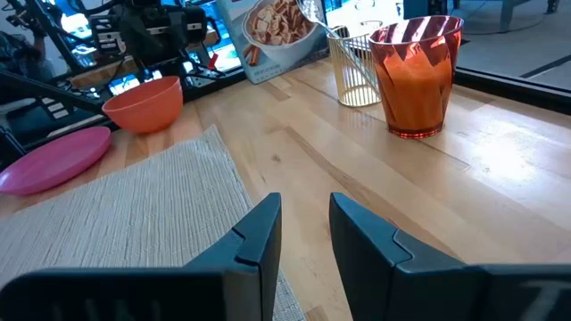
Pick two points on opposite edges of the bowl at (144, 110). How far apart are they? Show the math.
True span ≈ 13.0 cm
Edge pixels: (112, 120), (182, 96)
Span in the image = sqrt((182 - 112)^2 + (120 - 96)^2) = 74 px
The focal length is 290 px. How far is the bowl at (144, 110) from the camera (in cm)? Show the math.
Depth = focal length * true span / span in the image = 290 * 13.0 / 74 = 50.9 cm
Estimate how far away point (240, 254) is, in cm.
6.2
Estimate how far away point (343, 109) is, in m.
0.448
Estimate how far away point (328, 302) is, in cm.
21.1
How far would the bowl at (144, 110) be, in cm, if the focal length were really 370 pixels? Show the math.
Depth = focal length * true span / span in the image = 370 * 13.0 / 74 = 65.0 cm
